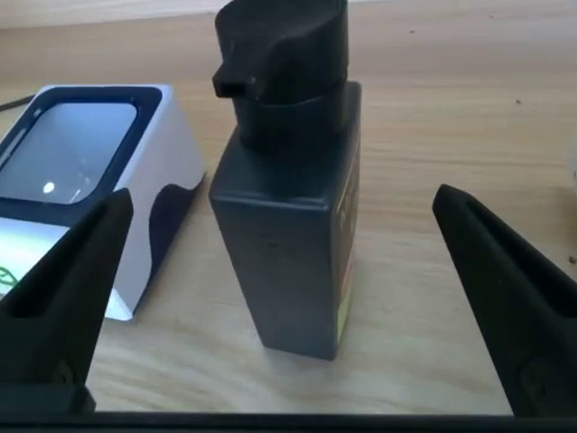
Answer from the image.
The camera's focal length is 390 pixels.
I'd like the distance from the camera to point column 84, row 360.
8.2cm

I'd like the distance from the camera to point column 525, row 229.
21.4cm

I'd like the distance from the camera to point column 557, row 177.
23.4cm

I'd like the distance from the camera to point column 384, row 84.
32.4cm

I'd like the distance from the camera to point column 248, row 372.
17.4cm

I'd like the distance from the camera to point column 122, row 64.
38.3cm

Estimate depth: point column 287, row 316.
14.3cm

